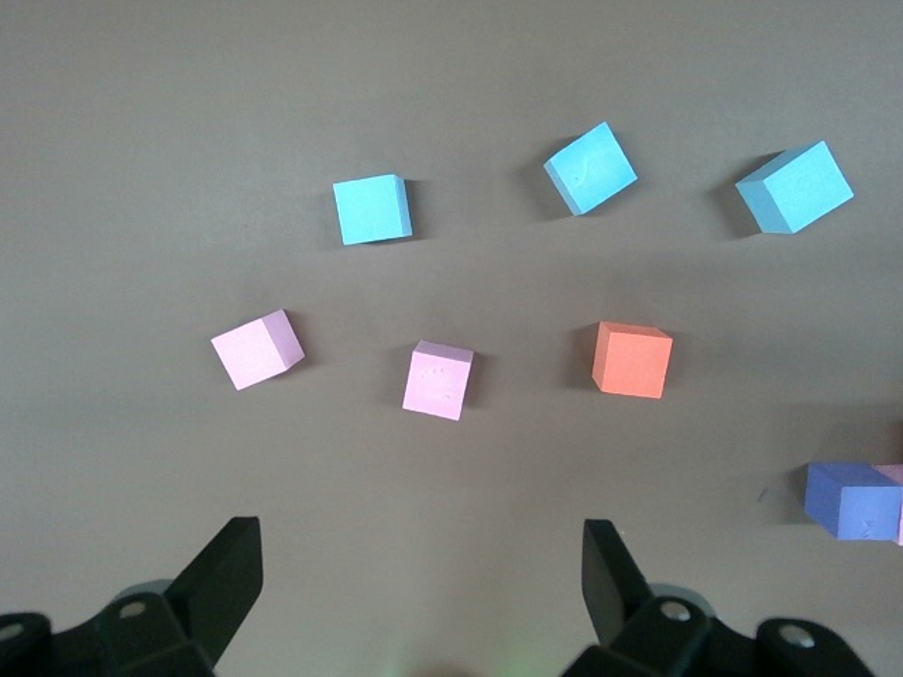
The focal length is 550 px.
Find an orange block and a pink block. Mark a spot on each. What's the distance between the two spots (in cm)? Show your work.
Orange block: at (631, 353), depth: about 53.4 cm
Pink block: at (261, 349), depth: about 56.2 cm
Difference across the image: about 37.1 cm
Depth difference = 56.2 - 53.4 = 2.8 cm
Total distance = sqrt(difference across the image^2 + depth difference^2) = sqrt(37.1^2 + 2.8^2) = 37.2 cm
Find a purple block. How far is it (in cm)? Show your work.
Location: (854, 501)
Opposite edges: (854, 463), (854, 539)
Apparent span = 539 - 463 = 76 px
Physical span: about 8.2 cm
Depth = focal length * physical span / apparent span = 550 * 8.2 / 76 = 59.3 cm
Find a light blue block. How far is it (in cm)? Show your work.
Location: (590, 169)
Opposite edges: (559, 189), (621, 150)
Apparent span = sqrt((621 - 559)^2 + (189 - 150)^2) = 73 px
Physical span: about 6.5 cm
Depth = focal length * physical span / apparent span = 550 * 6.5 / 73 = 49.0 cm
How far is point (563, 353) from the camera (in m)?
0.60
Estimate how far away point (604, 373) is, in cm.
54.0
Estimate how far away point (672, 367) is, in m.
0.60
